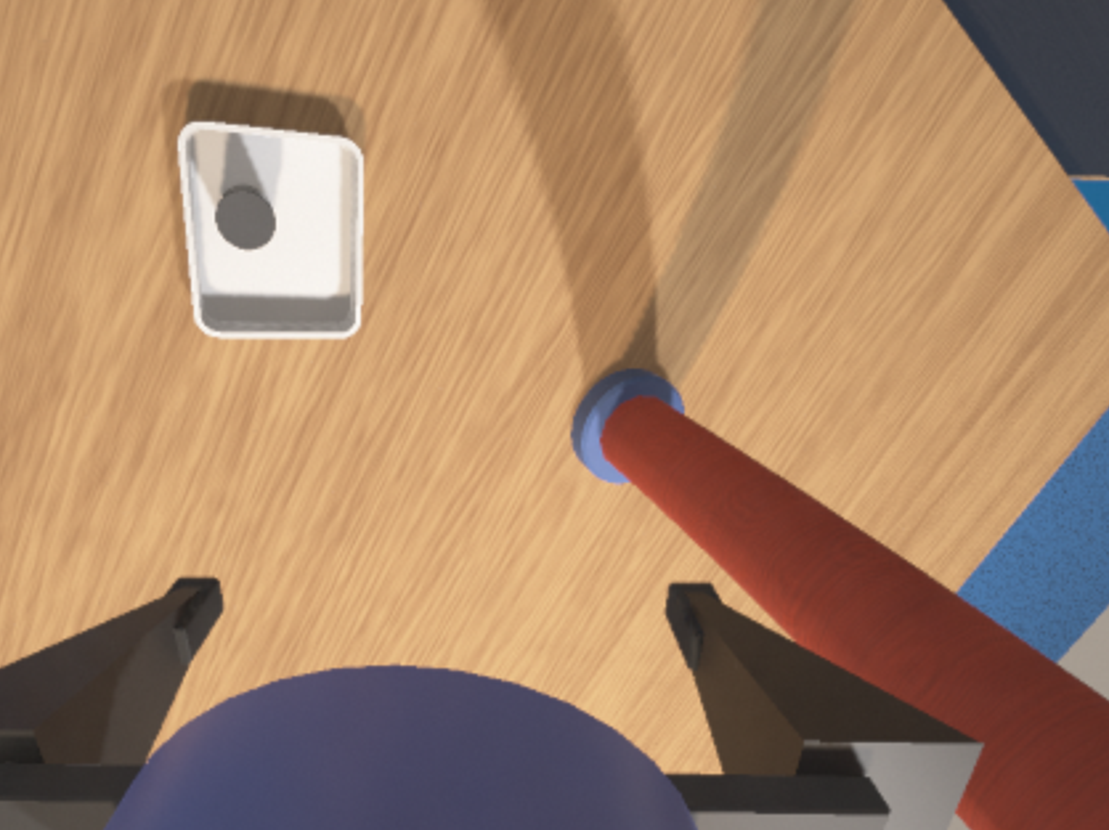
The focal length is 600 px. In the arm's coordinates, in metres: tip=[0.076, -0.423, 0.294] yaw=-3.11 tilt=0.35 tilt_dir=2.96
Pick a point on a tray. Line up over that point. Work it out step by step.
Tray: pixel (303, 245)
Where the gripper would land: (328, 333)
Error right in the picture ≈ -0.007 m
Error up in the picture ≈ 0.046 m
Picture right, in the arm's axes = (cos(yaw), sin(yaw)) = (cos(-3.11), sin(-3.11)) = (-1.000, -0.032)
Picture up, in the arm's axes = (-sin(yaw), cos(yaw)) = (0.032, -1.000)
Move = error right × picture right + error up × picture up = -0.007 × (-1.000, -0.032) + 0.046 × (0.032, -1.000) = (0.008, -0.046) m
Target = tip + move = (0.076, -0.423) + (0.008, -0.046) = (0.084, -0.469) m
Distance to move = √(0.008² + (-0.046)²) = 0.047 m
Lined up already (within 0.02 m)? 0.047 ≥ 0.02, so no
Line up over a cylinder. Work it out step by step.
Cylinder: pixel (245, 218)
Where the gripper would land: (328, 333)
Error right in the picture ≈ -0.035 m
Error up in the picture ≈ 0.065 m
Picture right, in the arm's axes = (cos(yaw), sin(yaw)) = (cos(-3.11), sin(-3.11)) = (-1.000, -0.032)
Picture up, in the arm's axes = (-sin(yaw), cos(yaw)) = (0.032, -1.000)
Move = error right × picture right + error up × picture up = -0.035 × (-1.000, -0.032) + 0.065 × (0.032, -1.000) = (0.037, -0.064) m
Target = tip + move = (0.076, -0.423) + (0.037, -0.064) = (0.113, -0.487) m
Distance to move = √(0.037² + (-0.064)²) = 0.074 m
Lined up already (within 0.02 m)? 0.074 ≥ 0.02, so no
